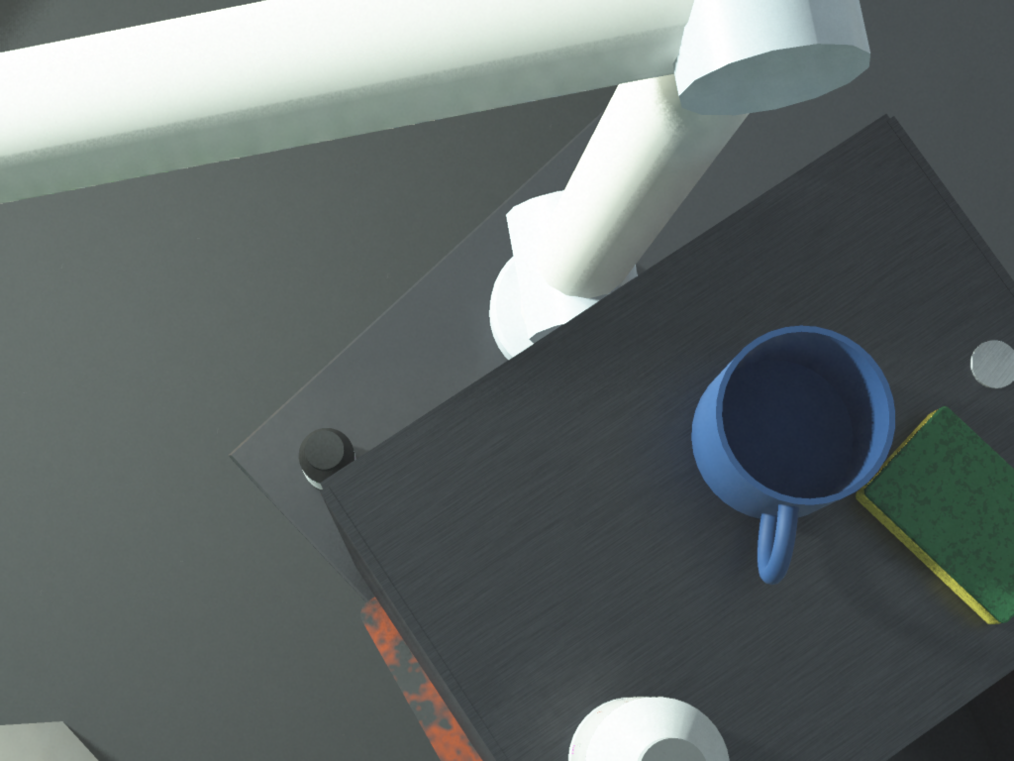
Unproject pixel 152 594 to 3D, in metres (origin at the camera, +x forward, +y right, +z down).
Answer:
(2.071, -0.410, 0.247)

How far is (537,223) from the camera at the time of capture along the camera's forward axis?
131.1 cm

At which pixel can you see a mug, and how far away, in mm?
(792, 432), 938 mm

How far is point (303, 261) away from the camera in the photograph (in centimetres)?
214.9

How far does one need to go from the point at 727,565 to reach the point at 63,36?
4.944 feet

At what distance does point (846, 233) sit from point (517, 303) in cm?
54.1

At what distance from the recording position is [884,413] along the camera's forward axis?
874 millimetres

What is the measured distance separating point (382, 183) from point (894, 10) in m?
0.78

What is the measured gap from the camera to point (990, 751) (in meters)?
1.46

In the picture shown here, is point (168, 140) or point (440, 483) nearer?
point (168, 140)

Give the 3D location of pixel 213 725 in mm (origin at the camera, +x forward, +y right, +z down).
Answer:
(2049, -336, 395)

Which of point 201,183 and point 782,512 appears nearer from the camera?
point 782,512

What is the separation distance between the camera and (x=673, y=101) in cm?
90.3

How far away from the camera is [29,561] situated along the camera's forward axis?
6.795 ft

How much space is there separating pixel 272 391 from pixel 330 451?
0.76m

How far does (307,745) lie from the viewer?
2.05m

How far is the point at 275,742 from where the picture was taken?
6.721 ft

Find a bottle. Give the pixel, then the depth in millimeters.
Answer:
(325, 455), 1377 millimeters

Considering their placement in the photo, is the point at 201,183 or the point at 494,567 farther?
the point at 201,183
